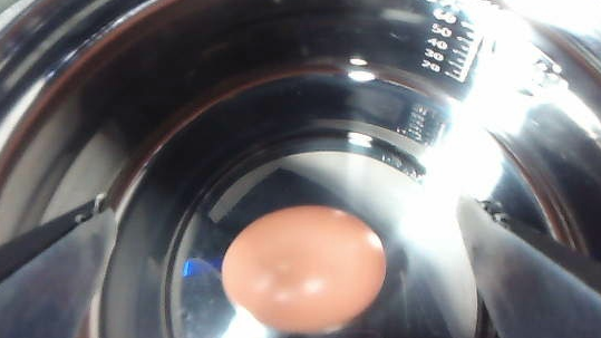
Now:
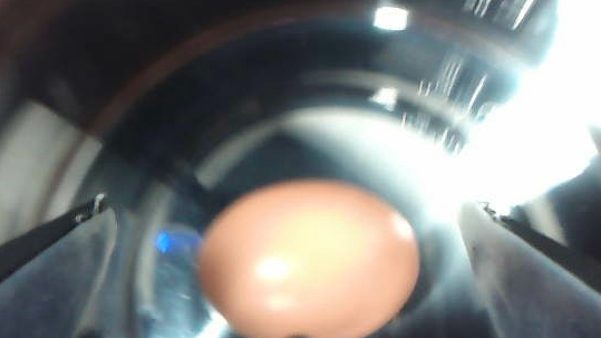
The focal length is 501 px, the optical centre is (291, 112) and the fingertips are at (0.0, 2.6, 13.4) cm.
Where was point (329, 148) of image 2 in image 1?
[320, 179]
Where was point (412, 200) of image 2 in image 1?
[384, 221]
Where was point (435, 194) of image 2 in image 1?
[402, 216]
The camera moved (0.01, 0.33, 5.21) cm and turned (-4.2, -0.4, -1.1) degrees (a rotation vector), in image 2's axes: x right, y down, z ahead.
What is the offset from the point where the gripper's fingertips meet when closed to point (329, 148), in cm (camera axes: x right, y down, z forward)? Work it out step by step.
Match in image 1: (320, 179)
Lens distortion: small
Corrected for the turn = (320, 179) rotated by (4.2, 0.4, 1.1) degrees = (322, 143)
Parallax in x = 322 − 329 = -7 px, too small to triangulate
Estimated depth ≈ 20.2 cm
Right of the camera = (x − centre x) × depth ÷ focal length = (329 − 291) × 20.2 ÷ 501 = 1.5 cm
Down from the camera = (y − centre y) × depth ÷ focal length = (148 − 112) × 20.2 ÷ 501 = 1.5 cm
From the fingertips = (right, down, depth) − fingertips = (1.5, 1.5, 20.2) − (0.0, 2.6, 13.4) = (1.5, -1.1, 6.8) cm
Would the fingertips close on that exact spot? no
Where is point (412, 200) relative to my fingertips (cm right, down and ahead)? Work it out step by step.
Match in image 1: (384, 221)
Lens distortion: small
Corrected for the turn = (384, 221) rotated by (4.2, 0.4, 1.1) degrees = (385, 185)
Parallax in x = 385 − 412 = -27 px
Pixels from centre = 385 − 291 = 94 px
Depth = (focal length × move right − pixels from centre × move ahead) ÷ parallax = (501 × 0.01 − 94 × 5.21) ÷ (-27) = (5.01 − 489.74) ÷ (-27) = -484.73 ÷ (-27) = 18.0 cm
Right of the camera = (x − centre x) × depth ÷ focal length = (412 − 291) × 18.0 ÷ 501 = 4.3 cm
Down from the camera = (y − centre y) × depth ÷ focal length = (200 − 112) × 18.0 ÷ 501 = 3.2 cm
From the fingertips = (right, down, depth) − fingertips = (4.3, 3.2, 18.0) − (0.0, 2.6, 13.4) = (4.3, 0.6, 4.6) cm
Would the fingertips close on that exact spot? no
